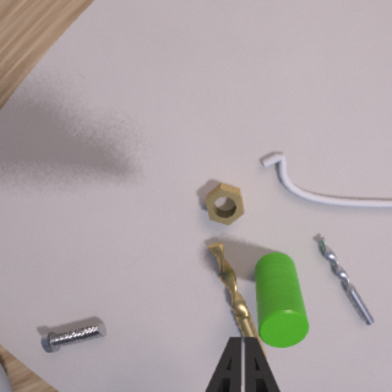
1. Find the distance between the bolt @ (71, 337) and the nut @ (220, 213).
Approx. 5.6 inches
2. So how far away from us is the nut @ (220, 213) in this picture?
Approx. 8.7 inches
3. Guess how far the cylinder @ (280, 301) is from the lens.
Approx. 7.4 inches
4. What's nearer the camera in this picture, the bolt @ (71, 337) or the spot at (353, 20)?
The spot at (353, 20)
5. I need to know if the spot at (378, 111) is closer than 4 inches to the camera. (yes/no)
No
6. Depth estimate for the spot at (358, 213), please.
Approx. 8.7 inches
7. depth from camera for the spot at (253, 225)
Approx. 9.0 inches
